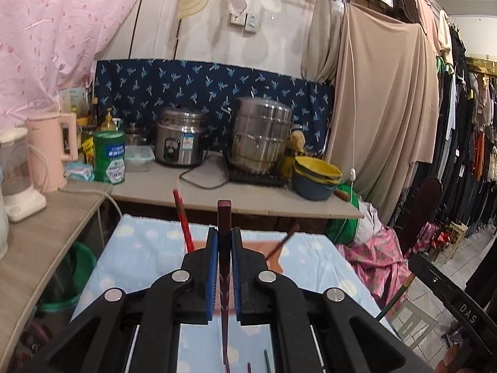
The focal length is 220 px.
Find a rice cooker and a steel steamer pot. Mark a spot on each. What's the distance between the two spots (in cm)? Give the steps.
Rice cooker: at (179, 140), depth ≈ 95.1 cm
Steel steamer pot: at (261, 137), depth ≈ 89.5 cm
Gap in the image plane ≈ 35.3 cm
Depth gap = 95.1 - 89.5 = 5.6 cm
Total distance = sqrt(gap in the image plane^2 + depth gap^2) = sqrt(35.3^2 + 5.6^2) = 35.7 cm
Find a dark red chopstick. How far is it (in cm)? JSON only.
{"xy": [224, 230], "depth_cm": 11.6}
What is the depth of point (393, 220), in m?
1.081
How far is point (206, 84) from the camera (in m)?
1.136
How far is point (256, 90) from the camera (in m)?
1.174
